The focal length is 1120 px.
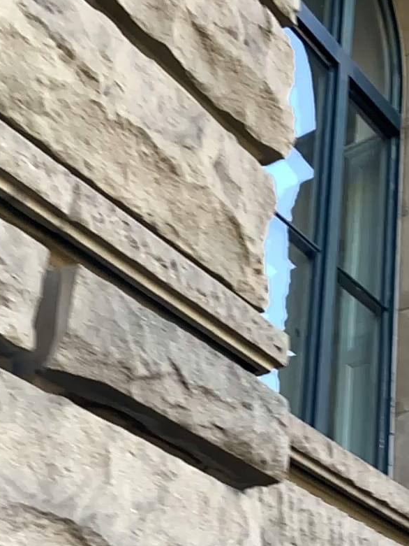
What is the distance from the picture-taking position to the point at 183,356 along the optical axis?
2.70m

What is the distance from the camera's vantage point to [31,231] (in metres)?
2.40

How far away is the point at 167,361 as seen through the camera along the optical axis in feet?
8.49

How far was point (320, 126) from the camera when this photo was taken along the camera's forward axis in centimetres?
481

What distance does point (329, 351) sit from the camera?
4457mm

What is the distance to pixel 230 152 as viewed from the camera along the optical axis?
3.21 meters

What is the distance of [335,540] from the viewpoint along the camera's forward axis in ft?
11.9

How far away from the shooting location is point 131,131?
2.79 m

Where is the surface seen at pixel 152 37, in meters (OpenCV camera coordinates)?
(-0.13, -0.59, 2.97)

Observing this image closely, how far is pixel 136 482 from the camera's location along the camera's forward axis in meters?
2.40
